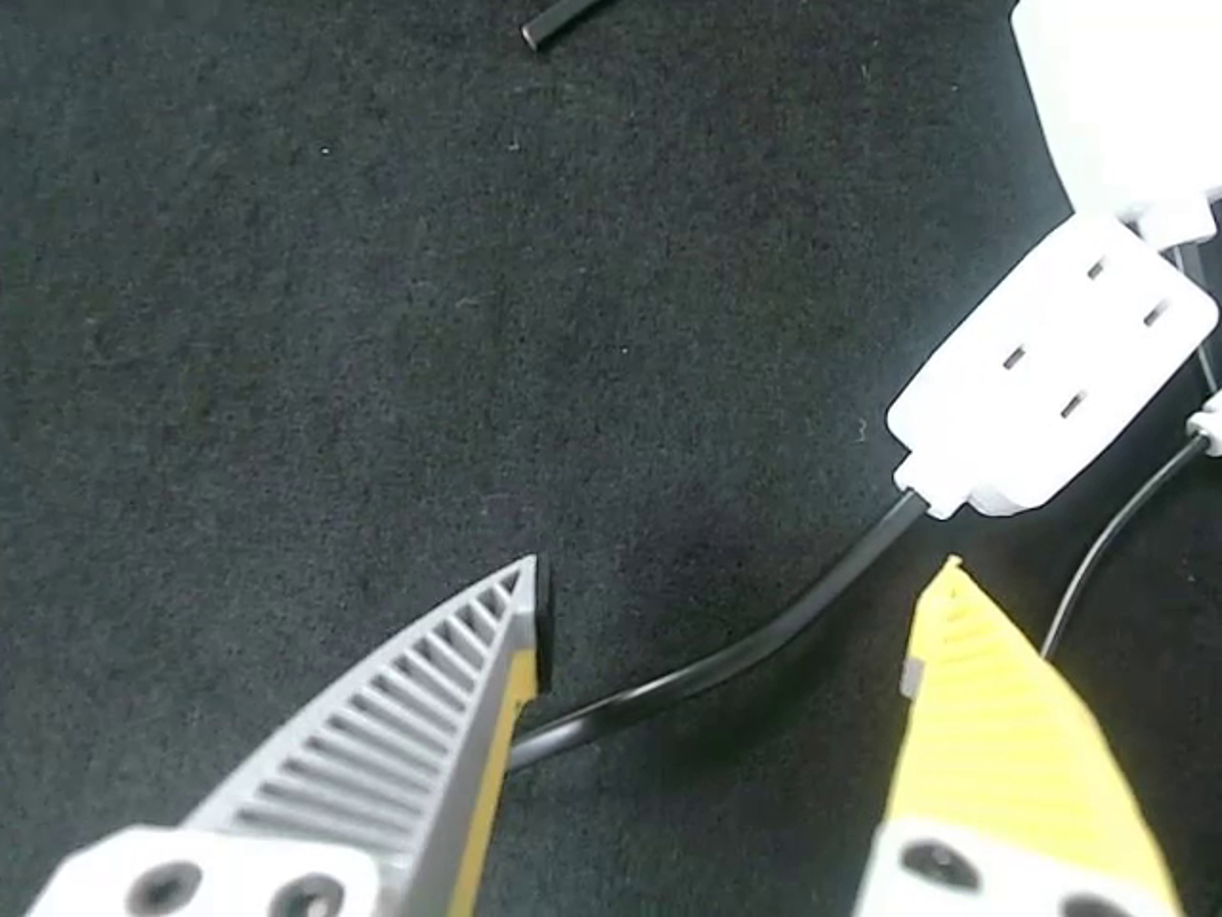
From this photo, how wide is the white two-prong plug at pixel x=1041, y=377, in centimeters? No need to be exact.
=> Roughly 3 cm.
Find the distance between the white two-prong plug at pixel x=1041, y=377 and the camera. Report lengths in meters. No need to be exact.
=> Roughly 0.15 m.
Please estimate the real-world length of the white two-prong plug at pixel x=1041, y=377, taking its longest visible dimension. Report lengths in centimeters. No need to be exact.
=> Roughly 6 cm.
